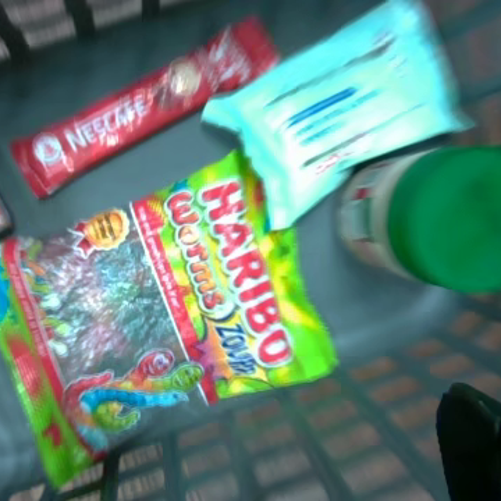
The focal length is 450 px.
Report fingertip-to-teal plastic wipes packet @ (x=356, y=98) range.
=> about 20.6 cm
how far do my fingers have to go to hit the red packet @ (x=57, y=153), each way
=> left: 8.6 cm; up: 1.0 cm; forward: 18.3 cm
